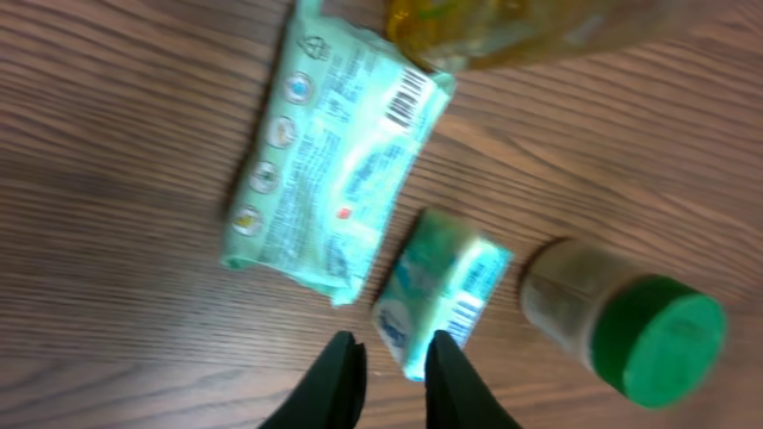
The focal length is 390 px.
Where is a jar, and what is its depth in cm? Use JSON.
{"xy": [634, 323], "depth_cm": 18.5}
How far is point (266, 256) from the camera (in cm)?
16.7
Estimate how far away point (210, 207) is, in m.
0.18
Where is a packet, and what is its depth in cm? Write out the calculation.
Pixel: (355, 106)
Edge pixels: (293, 279), (378, 37)
Size in the image = √((378 − 293)² + (279 − 37)²) = 256 px
True size ≈ 11.3 cm
Distance = focal length × true size ÷ size in the image = 390 × 11.3 ÷ 256 = 17.2 cm
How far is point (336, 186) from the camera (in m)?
0.17
